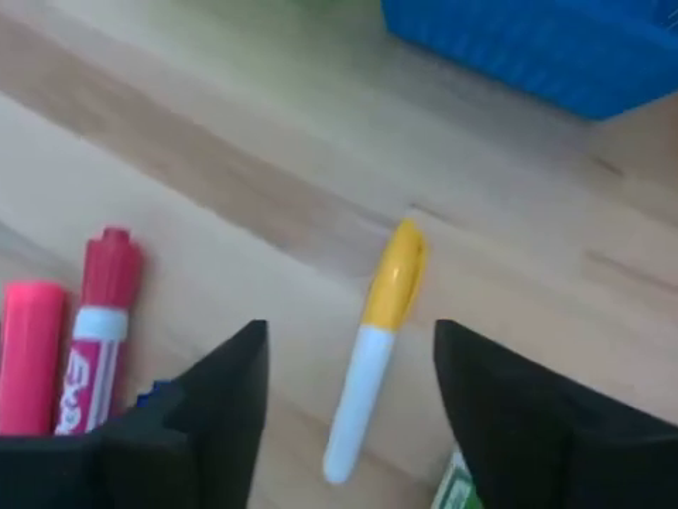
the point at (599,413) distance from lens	2.5 in
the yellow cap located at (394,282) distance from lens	6.2 in
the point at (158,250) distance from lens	6.6 in
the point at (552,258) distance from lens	6.6 in
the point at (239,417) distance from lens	3.0 in
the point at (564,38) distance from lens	5.2 in
